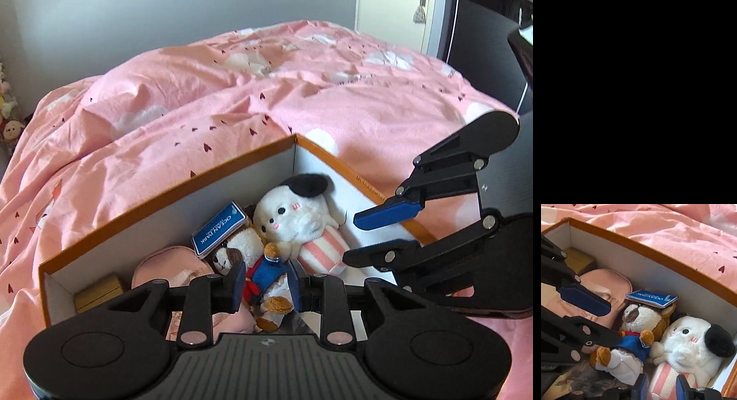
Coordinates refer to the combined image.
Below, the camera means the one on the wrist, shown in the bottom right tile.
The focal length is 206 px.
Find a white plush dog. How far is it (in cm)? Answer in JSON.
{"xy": [693, 343], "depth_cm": 21.3}
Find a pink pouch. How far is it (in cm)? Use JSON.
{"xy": [608, 285], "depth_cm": 25.6}
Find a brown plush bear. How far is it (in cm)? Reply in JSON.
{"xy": [633, 337], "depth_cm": 22.8}
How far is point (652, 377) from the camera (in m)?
0.220
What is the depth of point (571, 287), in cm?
15.2
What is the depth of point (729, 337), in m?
0.205
